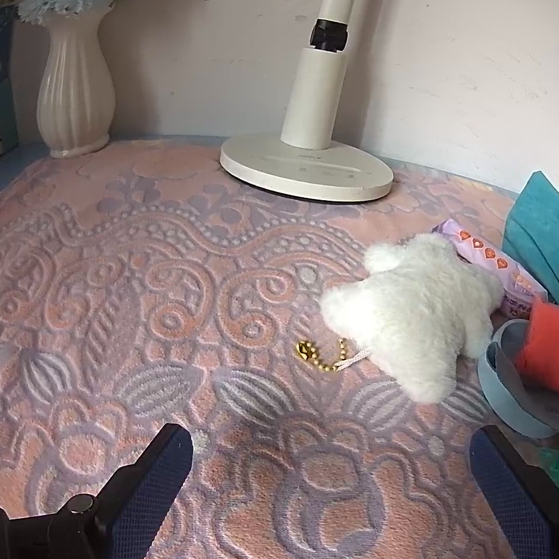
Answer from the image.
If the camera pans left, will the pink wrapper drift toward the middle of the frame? No.
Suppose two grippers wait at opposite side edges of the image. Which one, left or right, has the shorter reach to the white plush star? Right.
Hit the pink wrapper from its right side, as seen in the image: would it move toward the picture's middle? Yes.
